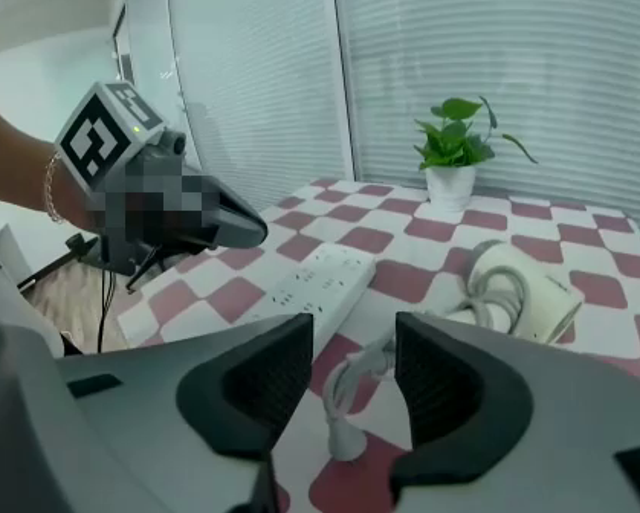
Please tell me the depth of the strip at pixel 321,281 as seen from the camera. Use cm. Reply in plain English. From where the picture was taken, the strip at pixel 321,281 is about 28.4 cm away.
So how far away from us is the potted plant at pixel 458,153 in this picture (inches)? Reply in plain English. From where the picture was taken, the potted plant at pixel 458,153 is about 11.6 in away.
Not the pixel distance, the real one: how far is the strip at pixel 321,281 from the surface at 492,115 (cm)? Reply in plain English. The straight-line distance between the strip at pixel 321,281 and the surface at 492,115 is 41.8 cm.
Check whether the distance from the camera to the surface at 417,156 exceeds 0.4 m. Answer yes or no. yes
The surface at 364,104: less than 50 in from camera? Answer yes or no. yes
